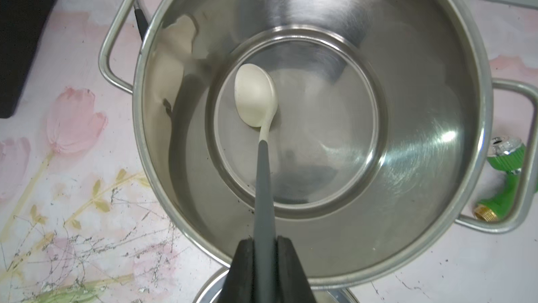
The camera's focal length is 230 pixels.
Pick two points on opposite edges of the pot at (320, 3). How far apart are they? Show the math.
Real size ≈ 26.0 cm
Edge pixels: (148, 179), (480, 37)
Apparent size = sqrt((480 - 148)^2 + (179 - 37)^2) = 361 px
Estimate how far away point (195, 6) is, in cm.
21.5
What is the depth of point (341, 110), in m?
0.33
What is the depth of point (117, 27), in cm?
18.3
